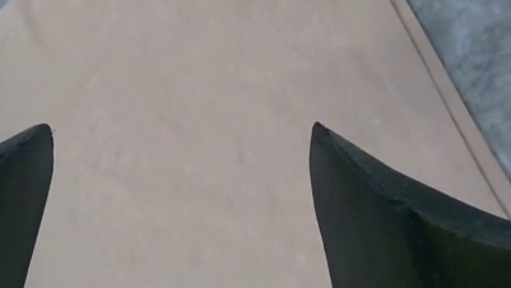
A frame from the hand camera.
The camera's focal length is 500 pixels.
range to the tan cloth at column 235, row 15 from gripper tips: 156 millimetres
